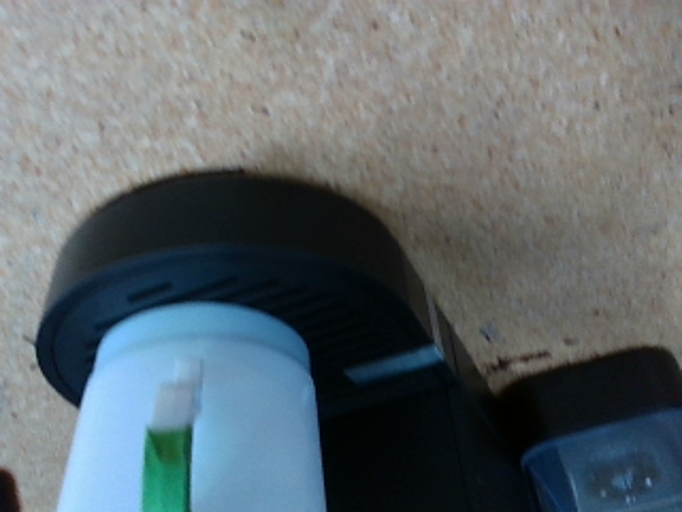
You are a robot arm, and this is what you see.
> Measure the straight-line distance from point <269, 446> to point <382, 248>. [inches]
2.6 in
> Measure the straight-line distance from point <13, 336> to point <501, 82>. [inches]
7.5 in
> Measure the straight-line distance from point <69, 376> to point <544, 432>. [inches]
7.4 in
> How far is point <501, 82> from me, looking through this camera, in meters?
0.169 m
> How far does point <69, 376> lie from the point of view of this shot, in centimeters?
20.5 cm
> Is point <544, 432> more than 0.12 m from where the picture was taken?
Yes
